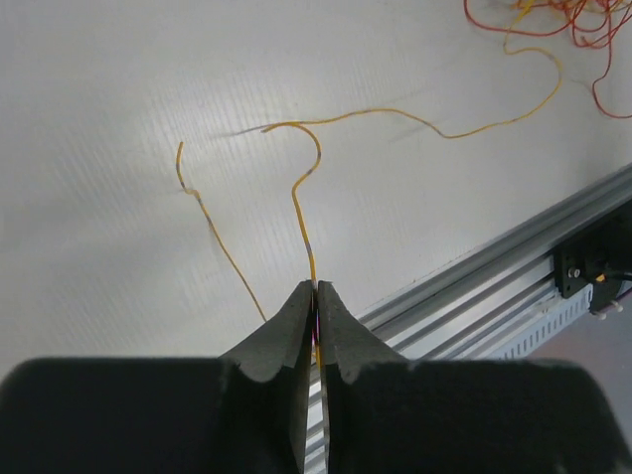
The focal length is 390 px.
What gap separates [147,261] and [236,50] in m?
0.146

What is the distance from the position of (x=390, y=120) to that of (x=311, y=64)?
7.7cm

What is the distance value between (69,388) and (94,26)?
0.242 meters

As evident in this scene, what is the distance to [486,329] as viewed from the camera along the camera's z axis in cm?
41.7

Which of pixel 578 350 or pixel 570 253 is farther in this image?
pixel 578 350

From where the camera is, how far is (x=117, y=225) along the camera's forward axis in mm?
234

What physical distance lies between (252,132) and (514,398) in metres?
0.252

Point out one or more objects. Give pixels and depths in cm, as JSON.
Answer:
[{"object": "aluminium rail", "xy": [495, 277], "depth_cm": 40.7}]

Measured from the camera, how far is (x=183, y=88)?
236 millimetres

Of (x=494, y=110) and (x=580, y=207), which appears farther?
(x=580, y=207)

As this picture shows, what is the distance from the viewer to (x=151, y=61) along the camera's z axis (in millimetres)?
226

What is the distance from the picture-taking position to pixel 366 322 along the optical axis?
0.339m

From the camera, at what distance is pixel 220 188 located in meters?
0.258

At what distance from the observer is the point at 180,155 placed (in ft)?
0.796

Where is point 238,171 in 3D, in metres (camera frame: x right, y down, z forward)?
(-0.054, -0.044, 0.261)

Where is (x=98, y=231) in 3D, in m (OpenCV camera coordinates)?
(-0.131, -0.003, 0.230)

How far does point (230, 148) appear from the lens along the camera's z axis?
256 mm

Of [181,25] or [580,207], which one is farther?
[580,207]
